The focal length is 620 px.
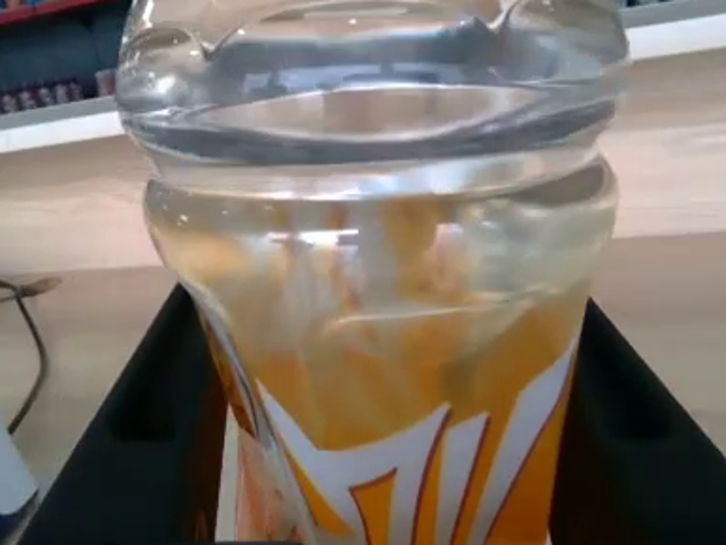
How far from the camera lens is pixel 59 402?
0.43 metres

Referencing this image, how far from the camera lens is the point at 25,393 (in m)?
0.45

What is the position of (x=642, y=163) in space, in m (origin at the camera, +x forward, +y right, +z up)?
(0.470, 0.207, 0.082)

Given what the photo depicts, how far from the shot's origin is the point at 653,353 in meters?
0.37

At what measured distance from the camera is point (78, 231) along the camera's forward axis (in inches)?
25.28

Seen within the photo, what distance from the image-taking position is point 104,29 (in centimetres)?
188.2

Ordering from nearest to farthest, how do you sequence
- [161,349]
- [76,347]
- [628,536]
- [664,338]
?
[628,536] < [161,349] < [664,338] < [76,347]

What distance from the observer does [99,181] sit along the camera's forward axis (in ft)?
2.00

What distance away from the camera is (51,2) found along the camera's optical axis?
5.956 ft

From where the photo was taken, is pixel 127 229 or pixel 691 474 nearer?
pixel 691 474

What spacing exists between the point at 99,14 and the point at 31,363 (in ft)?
5.66

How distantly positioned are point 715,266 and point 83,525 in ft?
1.55

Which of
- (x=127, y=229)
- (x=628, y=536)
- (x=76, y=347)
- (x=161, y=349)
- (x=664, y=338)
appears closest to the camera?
(x=628, y=536)

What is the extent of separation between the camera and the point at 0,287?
0.66 meters

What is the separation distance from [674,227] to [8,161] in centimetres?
62.9

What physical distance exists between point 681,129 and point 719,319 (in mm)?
146

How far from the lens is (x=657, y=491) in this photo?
7.1 cm

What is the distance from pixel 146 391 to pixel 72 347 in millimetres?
472

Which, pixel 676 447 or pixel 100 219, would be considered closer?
pixel 676 447

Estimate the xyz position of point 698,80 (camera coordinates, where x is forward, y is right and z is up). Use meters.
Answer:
(0.435, 0.230, 0.133)

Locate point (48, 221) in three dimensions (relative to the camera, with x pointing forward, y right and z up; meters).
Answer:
(0.646, -0.342, 0.056)

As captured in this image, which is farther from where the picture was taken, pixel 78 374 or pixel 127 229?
pixel 127 229

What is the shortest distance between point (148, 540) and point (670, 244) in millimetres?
493
